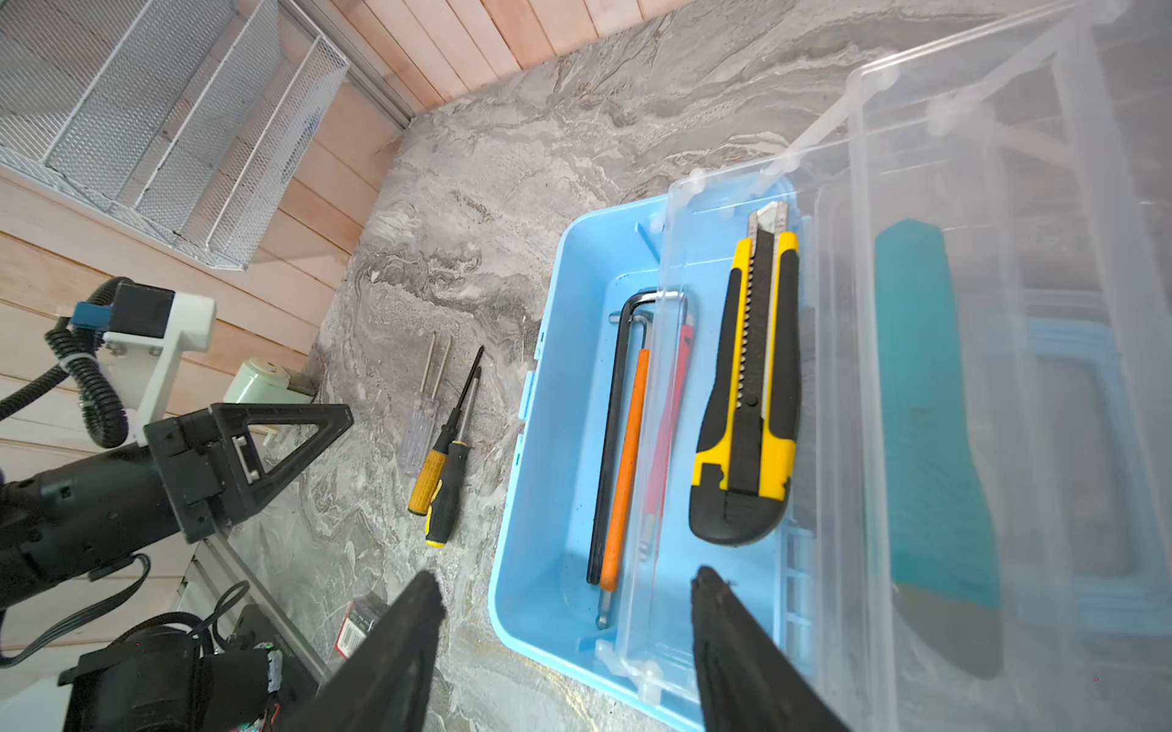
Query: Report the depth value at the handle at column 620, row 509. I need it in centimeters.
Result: Approximately 27.6 centimeters.
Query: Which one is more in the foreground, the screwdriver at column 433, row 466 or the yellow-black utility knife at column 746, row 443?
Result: The yellow-black utility knife is in front.
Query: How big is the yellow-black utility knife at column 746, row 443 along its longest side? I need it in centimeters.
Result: Maybe 16.0 centimeters.
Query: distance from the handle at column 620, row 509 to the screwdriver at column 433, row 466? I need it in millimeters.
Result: Somewhere around 188 millimeters.
